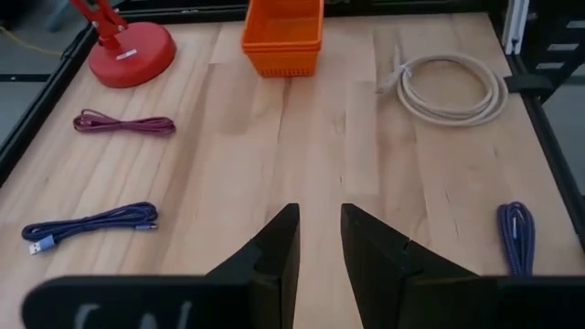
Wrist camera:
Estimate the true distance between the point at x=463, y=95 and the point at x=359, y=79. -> 15.1 centimeters
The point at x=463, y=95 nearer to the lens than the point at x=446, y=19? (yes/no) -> yes
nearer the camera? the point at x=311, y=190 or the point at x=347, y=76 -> the point at x=311, y=190
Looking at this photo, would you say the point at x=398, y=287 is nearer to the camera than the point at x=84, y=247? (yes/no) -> yes
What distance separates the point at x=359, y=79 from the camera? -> 45.8 centimeters
